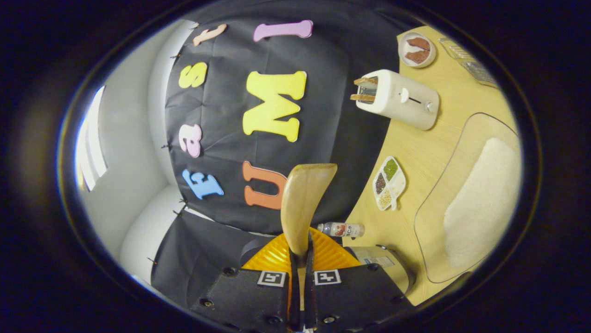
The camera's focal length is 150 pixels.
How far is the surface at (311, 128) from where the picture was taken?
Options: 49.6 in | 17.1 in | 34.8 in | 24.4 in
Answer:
24.4 in
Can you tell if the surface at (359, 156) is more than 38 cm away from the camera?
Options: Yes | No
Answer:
Yes
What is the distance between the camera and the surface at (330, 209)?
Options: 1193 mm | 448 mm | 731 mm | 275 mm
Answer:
731 mm
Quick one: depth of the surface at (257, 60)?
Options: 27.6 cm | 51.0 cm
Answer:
51.0 cm
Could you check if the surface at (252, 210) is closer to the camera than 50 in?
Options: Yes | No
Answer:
Yes
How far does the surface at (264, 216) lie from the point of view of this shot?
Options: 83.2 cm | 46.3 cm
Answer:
83.2 cm
